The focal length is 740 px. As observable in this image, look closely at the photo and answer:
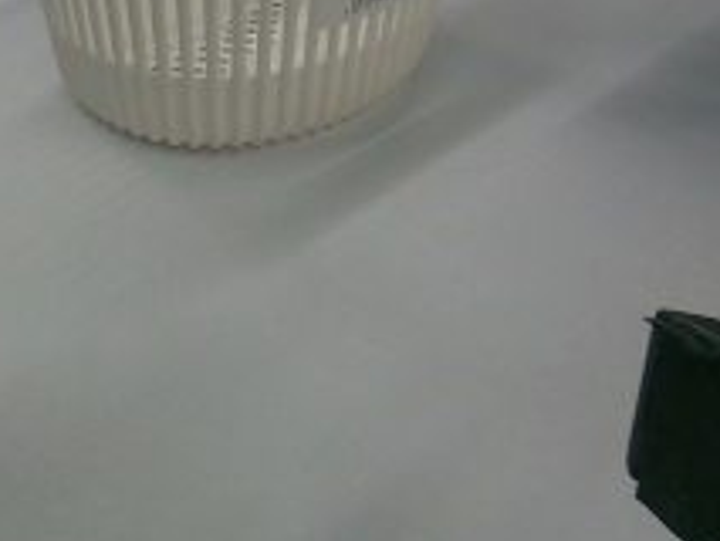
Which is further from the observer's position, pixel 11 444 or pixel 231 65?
pixel 231 65

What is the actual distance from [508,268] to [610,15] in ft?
0.60

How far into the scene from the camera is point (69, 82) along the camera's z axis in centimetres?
25.4

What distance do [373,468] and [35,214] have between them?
0.437ft

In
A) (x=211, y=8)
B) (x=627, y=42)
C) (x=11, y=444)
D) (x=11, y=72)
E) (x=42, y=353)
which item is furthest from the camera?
(x=627, y=42)

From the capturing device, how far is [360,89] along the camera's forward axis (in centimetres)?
25.3

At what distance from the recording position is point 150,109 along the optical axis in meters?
0.24

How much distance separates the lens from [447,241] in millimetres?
236

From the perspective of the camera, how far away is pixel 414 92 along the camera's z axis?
0.29 metres

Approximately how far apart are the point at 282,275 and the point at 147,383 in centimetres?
5.4

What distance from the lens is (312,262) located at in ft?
0.73

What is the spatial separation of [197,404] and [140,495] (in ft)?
0.09

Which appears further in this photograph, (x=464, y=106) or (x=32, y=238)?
(x=464, y=106)

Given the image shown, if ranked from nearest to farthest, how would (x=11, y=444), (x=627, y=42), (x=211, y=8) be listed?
(x=11, y=444)
(x=211, y=8)
(x=627, y=42)

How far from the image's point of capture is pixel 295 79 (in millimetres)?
237

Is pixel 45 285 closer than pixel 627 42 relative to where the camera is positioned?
Yes

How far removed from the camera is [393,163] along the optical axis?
26.1 cm

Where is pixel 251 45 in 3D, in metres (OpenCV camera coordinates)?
(-0.033, -0.069, 0.223)

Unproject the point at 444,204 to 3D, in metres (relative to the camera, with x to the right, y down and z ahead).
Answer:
(0.026, -0.021, 0.249)

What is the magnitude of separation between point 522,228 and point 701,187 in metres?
0.07

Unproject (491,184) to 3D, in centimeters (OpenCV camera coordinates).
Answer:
(4.3, -2.9, 25.9)

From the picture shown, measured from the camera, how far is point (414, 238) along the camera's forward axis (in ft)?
0.77
